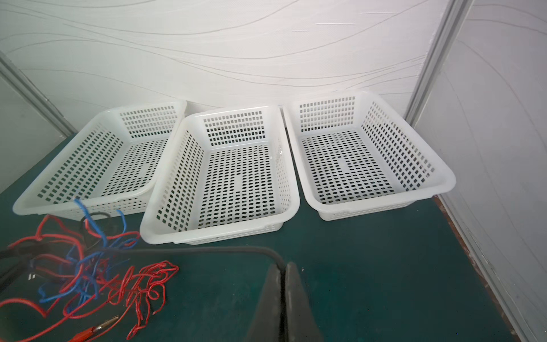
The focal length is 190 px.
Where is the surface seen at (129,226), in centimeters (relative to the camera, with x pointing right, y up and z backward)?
(-34.7, -12.9, -43.1)

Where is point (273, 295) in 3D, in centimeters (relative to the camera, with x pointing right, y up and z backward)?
(-0.3, -4.5, -7.1)

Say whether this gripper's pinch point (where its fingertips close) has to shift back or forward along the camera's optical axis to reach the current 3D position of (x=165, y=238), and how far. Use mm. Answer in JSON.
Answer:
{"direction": "forward", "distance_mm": 197}

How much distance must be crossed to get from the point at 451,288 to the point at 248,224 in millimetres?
341

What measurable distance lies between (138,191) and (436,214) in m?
0.587

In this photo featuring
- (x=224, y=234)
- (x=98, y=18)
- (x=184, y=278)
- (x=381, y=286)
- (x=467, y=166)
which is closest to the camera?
(x=224, y=234)

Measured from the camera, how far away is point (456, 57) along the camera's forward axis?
438 millimetres

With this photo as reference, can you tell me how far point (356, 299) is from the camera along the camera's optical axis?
31.1 cm

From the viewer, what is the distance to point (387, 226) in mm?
385

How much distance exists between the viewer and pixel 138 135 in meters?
0.625

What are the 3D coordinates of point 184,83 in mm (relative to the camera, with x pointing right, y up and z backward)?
(-294, 229, -569)

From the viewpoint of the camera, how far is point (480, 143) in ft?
1.256

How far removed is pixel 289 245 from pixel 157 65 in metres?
0.573

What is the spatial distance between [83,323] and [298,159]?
44.8 cm

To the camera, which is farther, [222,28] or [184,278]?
[222,28]

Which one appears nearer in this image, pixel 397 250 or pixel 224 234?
pixel 224 234

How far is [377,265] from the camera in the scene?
34.1cm

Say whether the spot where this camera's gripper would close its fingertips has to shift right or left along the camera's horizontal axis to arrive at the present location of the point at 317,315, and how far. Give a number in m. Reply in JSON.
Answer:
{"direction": "right", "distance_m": 0.054}

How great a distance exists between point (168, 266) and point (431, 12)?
75.4 centimetres

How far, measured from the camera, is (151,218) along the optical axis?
0.319 meters

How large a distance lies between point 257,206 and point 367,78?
444mm

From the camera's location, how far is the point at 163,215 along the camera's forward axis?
13.68 inches

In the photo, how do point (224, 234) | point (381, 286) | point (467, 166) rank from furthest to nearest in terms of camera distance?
point (467, 166) → point (381, 286) → point (224, 234)

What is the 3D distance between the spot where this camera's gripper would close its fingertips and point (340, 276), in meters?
0.290

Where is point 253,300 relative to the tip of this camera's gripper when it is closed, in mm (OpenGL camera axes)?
(-49, -161, -226)

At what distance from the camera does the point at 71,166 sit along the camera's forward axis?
456 mm

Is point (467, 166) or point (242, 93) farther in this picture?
point (242, 93)
